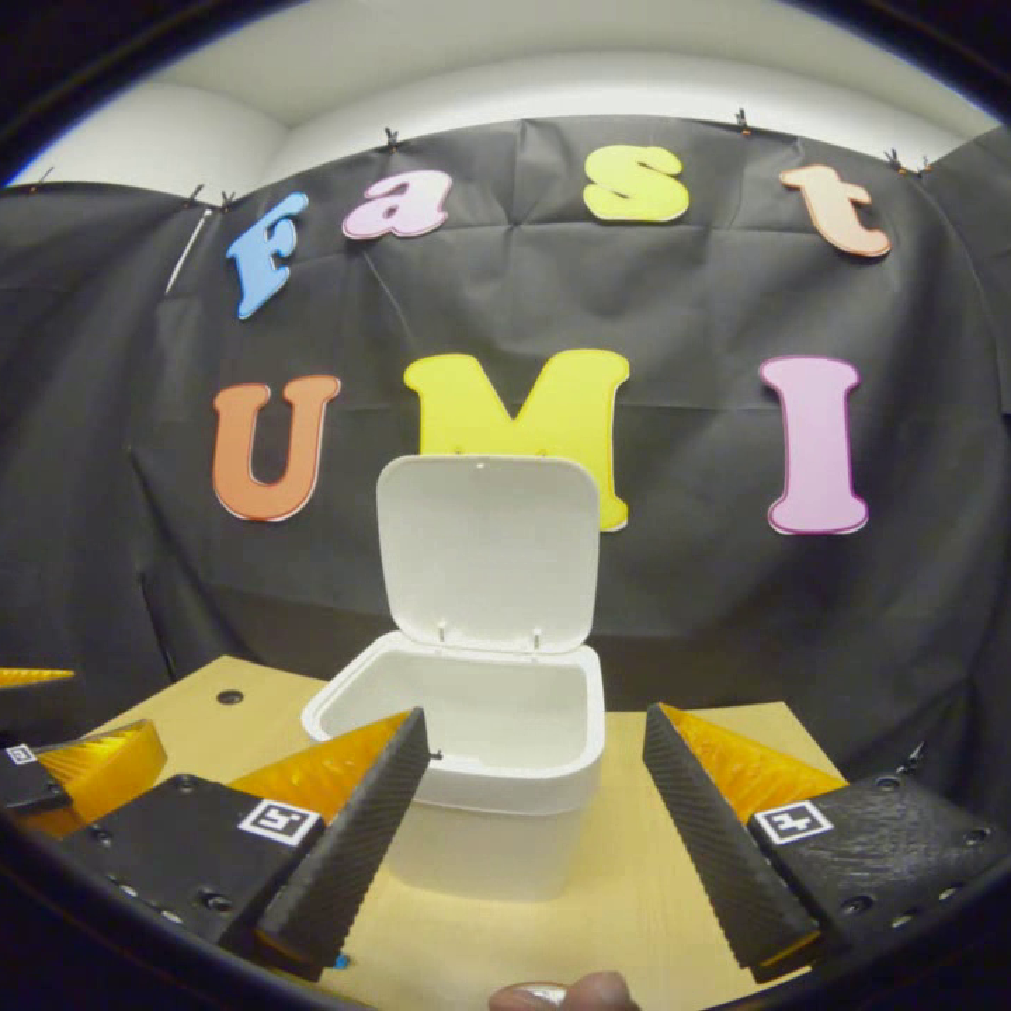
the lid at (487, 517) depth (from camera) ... 13.1 inches.
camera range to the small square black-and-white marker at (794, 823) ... 2.5 inches.
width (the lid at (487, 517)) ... 6.5 inches.
